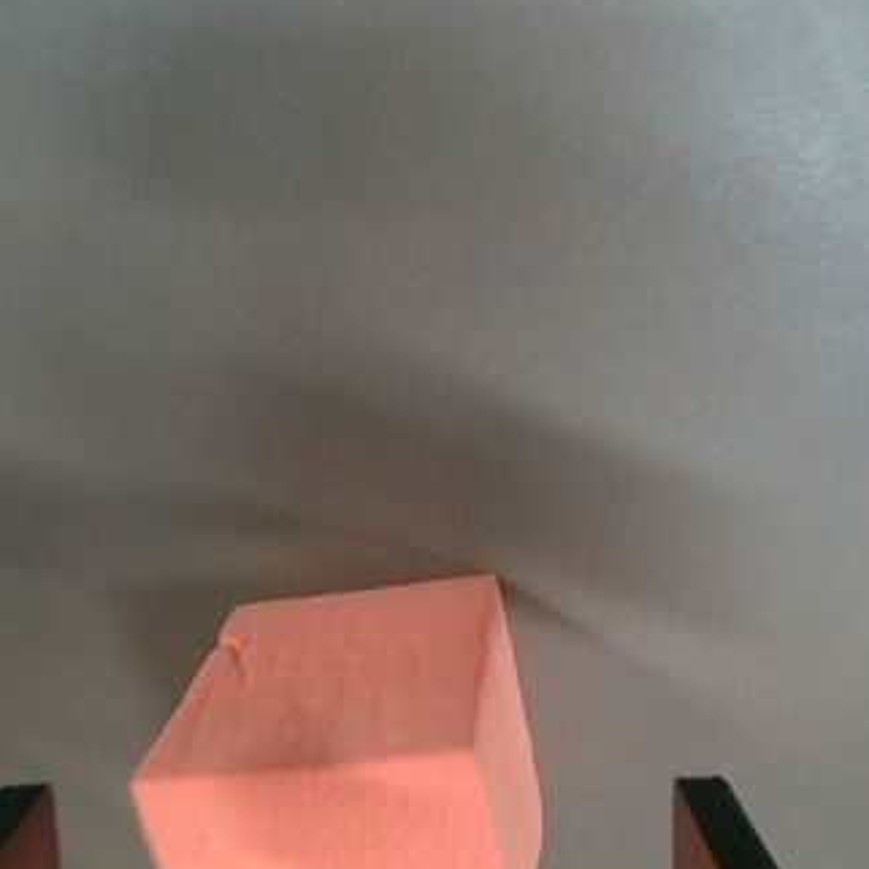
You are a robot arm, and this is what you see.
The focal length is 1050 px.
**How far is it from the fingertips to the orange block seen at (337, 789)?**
Roughly 0.9 centimeters.

